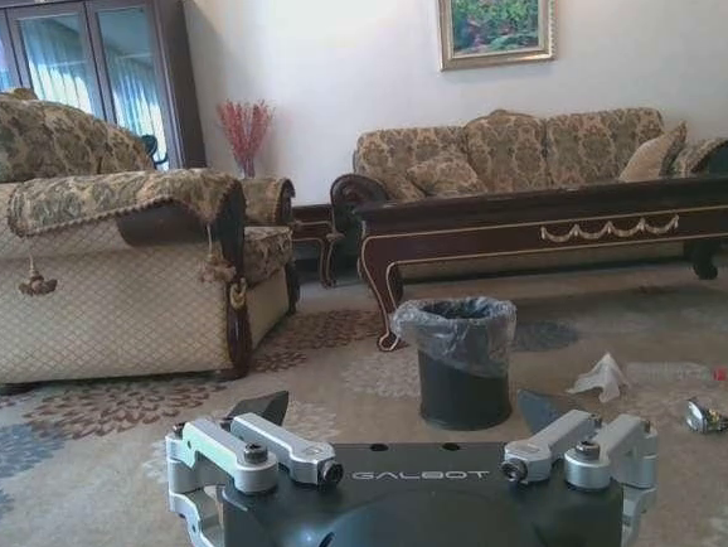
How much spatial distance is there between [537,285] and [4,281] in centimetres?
230.0

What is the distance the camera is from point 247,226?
7.473ft

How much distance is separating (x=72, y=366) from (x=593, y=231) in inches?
70.65

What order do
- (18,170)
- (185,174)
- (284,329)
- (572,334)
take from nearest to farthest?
(185,174) → (18,170) → (572,334) → (284,329)

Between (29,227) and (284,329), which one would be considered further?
(284,329)

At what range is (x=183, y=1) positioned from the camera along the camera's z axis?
3722 mm

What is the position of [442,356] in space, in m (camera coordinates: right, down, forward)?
(0.182, 0.190, 1.133)

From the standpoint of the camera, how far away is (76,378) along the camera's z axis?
5.470 feet

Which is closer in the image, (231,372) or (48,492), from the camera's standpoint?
(48,492)

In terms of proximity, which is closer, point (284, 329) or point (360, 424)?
point (360, 424)

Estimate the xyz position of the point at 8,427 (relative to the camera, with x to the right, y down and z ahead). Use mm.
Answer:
(-1019, 443, 1435)

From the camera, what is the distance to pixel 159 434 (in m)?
1.25

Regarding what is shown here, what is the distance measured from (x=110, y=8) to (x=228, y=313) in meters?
2.85

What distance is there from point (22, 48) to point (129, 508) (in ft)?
12.02

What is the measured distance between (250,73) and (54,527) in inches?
135.77

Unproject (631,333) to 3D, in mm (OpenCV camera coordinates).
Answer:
(949, 213, 1721)

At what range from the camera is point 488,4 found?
11.720ft

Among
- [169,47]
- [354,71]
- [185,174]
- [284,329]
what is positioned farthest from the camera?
[354,71]

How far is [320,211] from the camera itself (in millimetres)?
2992

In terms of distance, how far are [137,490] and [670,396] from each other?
49.69 inches

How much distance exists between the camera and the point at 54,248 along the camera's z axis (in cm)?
146.7

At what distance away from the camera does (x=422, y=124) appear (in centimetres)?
374.0

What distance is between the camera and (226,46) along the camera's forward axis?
3.75 meters
